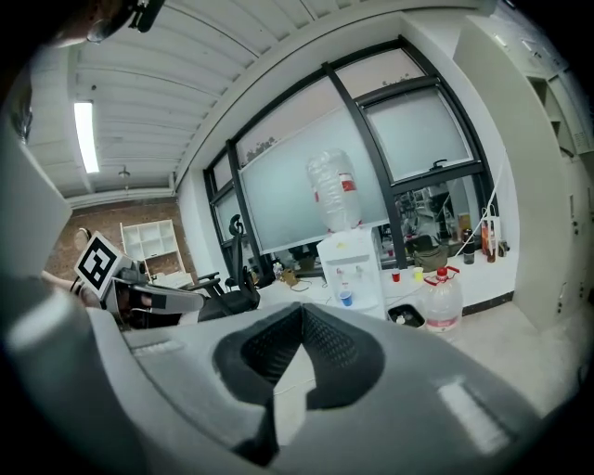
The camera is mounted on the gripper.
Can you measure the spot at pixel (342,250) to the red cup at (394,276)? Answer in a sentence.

The direct distance between the spot at pixel (342,250) and the red cup at (394,276) works out to 57 centimetres.

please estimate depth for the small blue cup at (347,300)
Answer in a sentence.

The small blue cup at (347,300) is at a depth of 73 centimetres.

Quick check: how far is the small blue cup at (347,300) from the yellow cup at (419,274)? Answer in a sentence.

distance from the small blue cup at (347,300) to the yellow cup at (419,274) is roughly 59 centimetres

